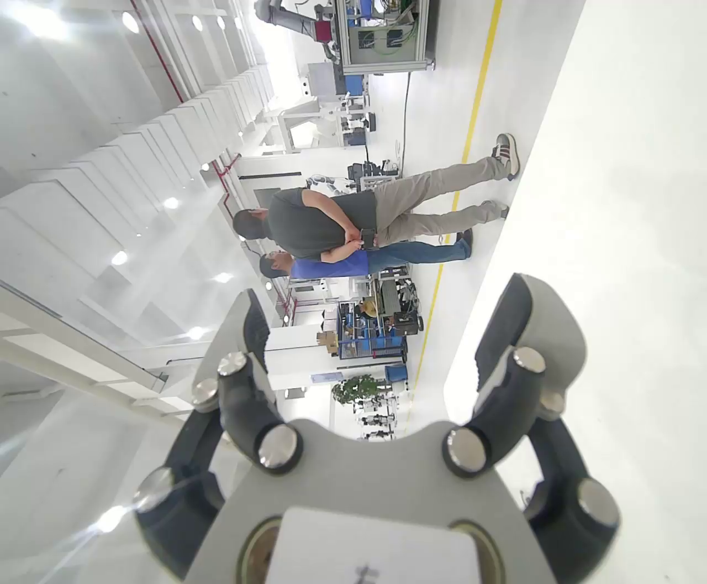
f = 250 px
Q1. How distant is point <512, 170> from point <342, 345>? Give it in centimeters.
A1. 503.7 cm

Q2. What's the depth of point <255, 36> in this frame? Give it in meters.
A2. 4.236 m

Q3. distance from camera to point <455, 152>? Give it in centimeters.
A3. 217.0 cm

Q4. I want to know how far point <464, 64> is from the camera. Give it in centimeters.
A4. 190.4 cm

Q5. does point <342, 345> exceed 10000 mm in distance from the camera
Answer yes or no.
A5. No

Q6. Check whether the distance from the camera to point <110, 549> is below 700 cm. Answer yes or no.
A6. Yes

